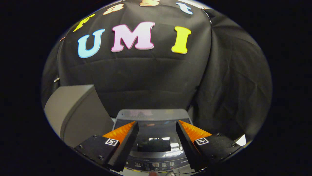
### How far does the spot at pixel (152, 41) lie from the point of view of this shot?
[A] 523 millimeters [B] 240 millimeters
A

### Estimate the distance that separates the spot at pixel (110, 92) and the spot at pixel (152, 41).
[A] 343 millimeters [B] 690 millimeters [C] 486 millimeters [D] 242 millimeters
B

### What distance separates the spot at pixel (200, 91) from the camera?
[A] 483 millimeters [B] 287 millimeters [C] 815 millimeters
C

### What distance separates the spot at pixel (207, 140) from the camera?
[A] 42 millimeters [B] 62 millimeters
B

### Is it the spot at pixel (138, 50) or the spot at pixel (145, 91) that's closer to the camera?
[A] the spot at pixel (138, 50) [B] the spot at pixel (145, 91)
A

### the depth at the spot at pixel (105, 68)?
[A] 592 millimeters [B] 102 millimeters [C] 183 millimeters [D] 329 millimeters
A

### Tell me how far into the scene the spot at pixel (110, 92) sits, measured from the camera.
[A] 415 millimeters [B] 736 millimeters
B

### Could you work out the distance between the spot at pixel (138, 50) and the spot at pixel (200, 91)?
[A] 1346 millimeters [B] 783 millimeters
B

